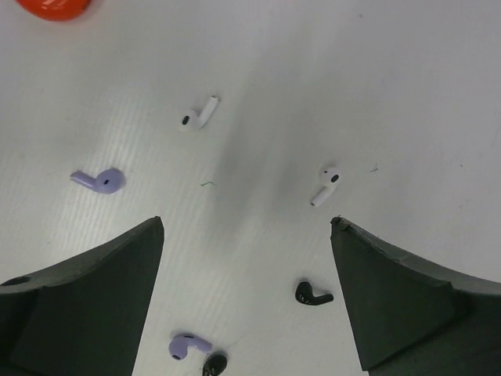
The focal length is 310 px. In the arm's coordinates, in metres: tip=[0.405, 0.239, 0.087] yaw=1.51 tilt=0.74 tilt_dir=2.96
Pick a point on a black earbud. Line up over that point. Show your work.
Black earbud: pixel (305, 297)
Going straight down, the gripper lands at: (236, 197)
Error right in the image ≈ 0.053 m
Error up in the image ≈ -0.078 m
Image right, in the arm's axes = (cos(yaw), sin(yaw)) = (cos(1.51), sin(1.51)) = (0.061, 0.998)
Image up, in the arm's axes = (-sin(yaw), cos(yaw)) = (-0.998, 0.061)
Move = error right × image right + error up × image up = 0.053 × (0.061, 0.998) + (-0.078) × (-0.998, 0.061) = (0.081, 0.048) m
Goal = tip + move = (0.405, 0.239) + (0.081, 0.048) = (0.486, 0.287) m
Distance to move = √(0.081² + 0.048²) = 0.094 m
Lined up before the move (within 0.02 m)? 0.094 ≥ 0.02, so no
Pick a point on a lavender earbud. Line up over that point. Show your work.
Lavender earbud: pixel (110, 180)
Going straight down, the gripper lands at: (236, 197)
Error right in the image ≈ -0.084 m
Error up in the image ≈ 0.014 m
Image right, in the arm's axes = (cos(yaw), sin(yaw)) = (cos(1.51), sin(1.51)) = (0.061, 0.998)
Image up, in the arm's axes = (-sin(yaw), cos(yaw)) = (-0.998, 0.061)
Move = error right × image right + error up × image up = -0.084 × (0.061, 0.998) + 0.014 × (-0.998, 0.061) = (-0.019, -0.083) m
Goal = tip + move = (0.405, 0.239) + (-0.019, -0.083) = (0.386, 0.156) m
Distance to move = √((-0.019)² + (-0.083)²) = 0.085 m
Lined up before the move (within 0.02 m)? 0.085 ≥ 0.02, so no
